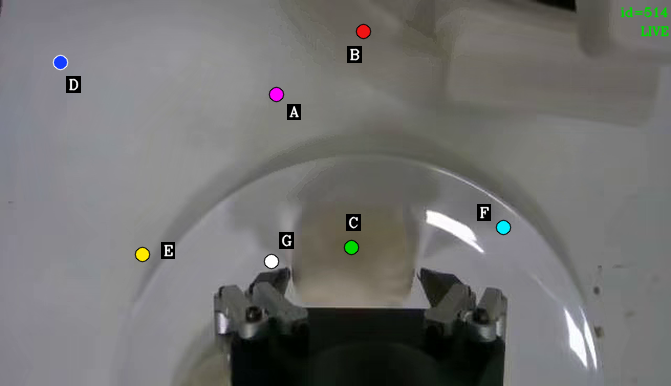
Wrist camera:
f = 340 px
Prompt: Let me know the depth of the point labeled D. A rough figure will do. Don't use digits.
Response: Twenty-four centimetres

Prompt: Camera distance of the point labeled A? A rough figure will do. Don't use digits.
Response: Twenty-four centimetres

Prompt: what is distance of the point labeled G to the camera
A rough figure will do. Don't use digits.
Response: Twenty-three centimetres

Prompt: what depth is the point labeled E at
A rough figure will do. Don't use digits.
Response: Twenty-four centimetres

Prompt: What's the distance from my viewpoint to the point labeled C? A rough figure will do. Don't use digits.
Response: Twenty-three centimetres

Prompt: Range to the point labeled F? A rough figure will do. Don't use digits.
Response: Twenty-two centimetres

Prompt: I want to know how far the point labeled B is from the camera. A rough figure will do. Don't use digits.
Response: Twenty-five centimetres

